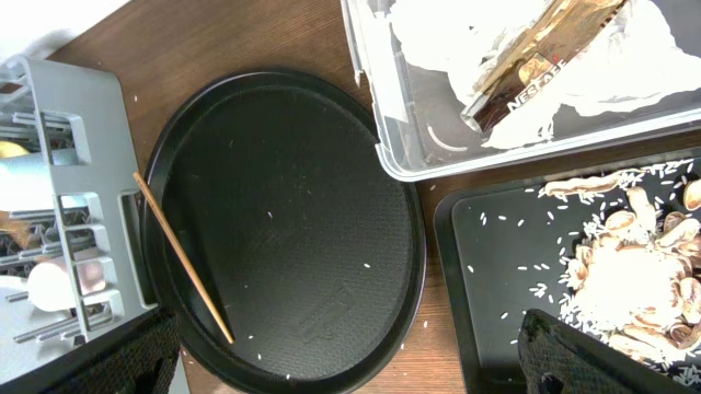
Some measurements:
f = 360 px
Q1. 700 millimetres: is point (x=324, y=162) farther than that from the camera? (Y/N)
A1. N.

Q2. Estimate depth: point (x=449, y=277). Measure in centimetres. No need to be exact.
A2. About 31 centimetres.

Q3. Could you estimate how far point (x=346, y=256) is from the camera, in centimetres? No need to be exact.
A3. About 36 centimetres.

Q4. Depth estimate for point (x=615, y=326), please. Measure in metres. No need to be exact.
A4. About 0.27 metres.

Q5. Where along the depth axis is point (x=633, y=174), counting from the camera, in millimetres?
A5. About 262 millimetres.

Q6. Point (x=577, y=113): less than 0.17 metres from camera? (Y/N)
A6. N.

